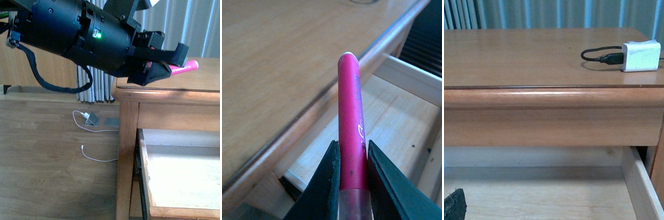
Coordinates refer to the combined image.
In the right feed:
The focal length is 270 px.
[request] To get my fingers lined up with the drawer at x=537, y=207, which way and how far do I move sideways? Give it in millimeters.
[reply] 30 mm left
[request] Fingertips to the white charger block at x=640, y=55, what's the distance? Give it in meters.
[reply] about 0.308 m
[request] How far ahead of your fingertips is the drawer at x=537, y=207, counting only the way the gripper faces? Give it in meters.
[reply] about 0.240 m
